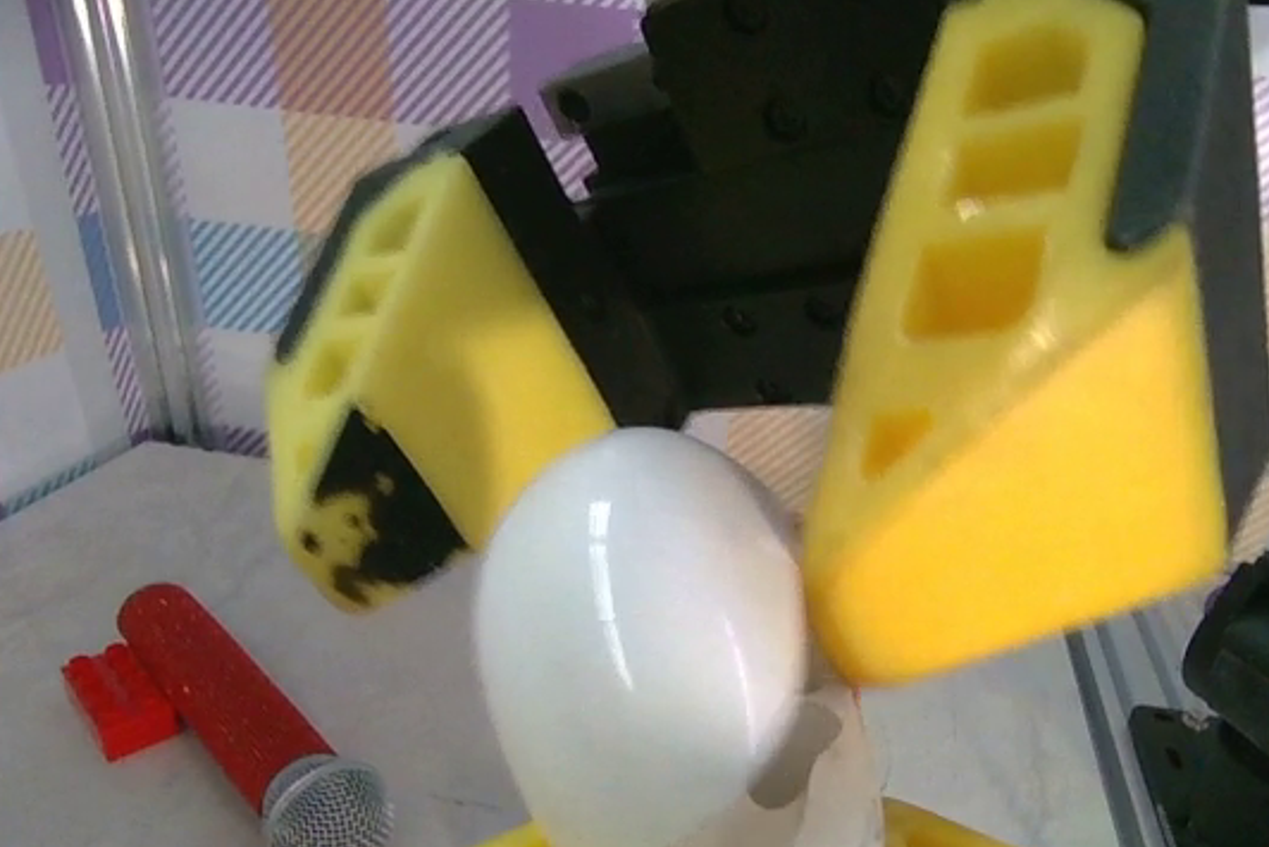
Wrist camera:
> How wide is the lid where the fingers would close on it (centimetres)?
2.2 centimeters
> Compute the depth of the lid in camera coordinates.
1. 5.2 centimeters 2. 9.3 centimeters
1. 5.2 centimeters
